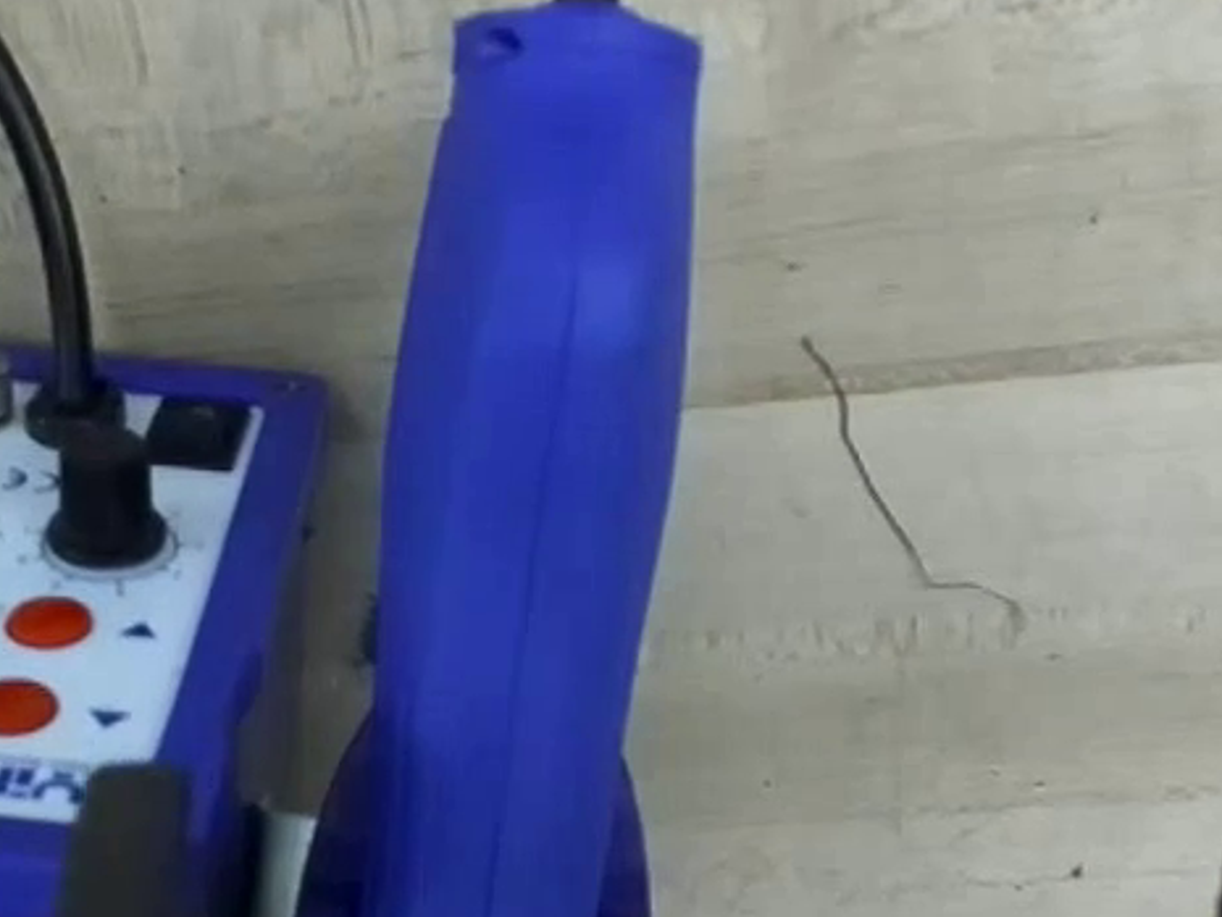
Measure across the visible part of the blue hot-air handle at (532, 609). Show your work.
Actual size ≈ 3.5 cm
Endpoints: (379, 589), (642, 625)
Apparent size = √((642 − 379)² + (625 − 589)²) = 265 px
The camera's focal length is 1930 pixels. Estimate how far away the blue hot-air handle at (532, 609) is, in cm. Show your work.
Depth = focal length × actual size ÷ apparent size = 1930 × 3.5 ÷ 265 = 25.5 cm
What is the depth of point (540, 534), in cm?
24.1
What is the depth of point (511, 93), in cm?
23.8
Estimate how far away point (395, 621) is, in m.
0.253
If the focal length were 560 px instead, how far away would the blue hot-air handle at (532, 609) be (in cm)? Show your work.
Depth = focal length × actual size ÷ apparent size = 560 × 3.5 ÷ 265 = 7.4 cm
